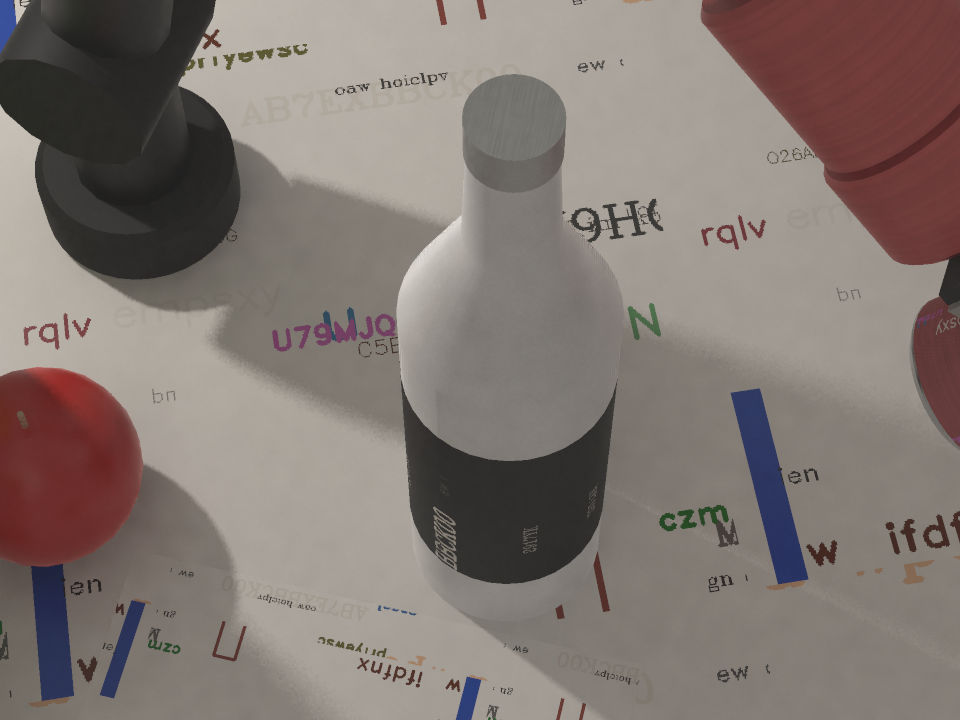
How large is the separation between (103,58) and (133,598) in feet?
0.709

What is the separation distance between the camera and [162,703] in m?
0.870

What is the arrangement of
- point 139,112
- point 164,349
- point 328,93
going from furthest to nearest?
1. point 328,93
2. point 164,349
3. point 139,112

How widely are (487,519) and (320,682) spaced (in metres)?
0.122

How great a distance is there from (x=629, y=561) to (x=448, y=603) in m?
0.075

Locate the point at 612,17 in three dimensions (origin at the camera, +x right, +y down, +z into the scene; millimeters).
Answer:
(61, -158, 1025)

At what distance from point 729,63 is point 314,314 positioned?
0.744 ft

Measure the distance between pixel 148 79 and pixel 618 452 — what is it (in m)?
0.246

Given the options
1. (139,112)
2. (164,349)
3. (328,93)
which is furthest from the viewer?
(328,93)

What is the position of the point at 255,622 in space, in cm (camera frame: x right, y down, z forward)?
(-9.0, 10.5, 88.6)

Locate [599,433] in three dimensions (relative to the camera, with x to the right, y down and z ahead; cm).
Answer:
(4.2, 2.6, 77.2)

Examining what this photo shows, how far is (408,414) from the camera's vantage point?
775mm

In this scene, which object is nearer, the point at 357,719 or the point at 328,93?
the point at 357,719

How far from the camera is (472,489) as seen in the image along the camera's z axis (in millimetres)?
779

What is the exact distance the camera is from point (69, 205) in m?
0.937

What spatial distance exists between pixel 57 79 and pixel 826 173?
0.292m

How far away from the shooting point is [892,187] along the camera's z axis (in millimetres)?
737

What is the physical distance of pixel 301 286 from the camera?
958 mm

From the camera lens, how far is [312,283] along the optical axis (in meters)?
0.959

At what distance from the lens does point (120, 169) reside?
0.912 metres

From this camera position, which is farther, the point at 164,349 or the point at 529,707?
the point at 164,349

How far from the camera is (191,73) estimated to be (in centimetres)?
101.1
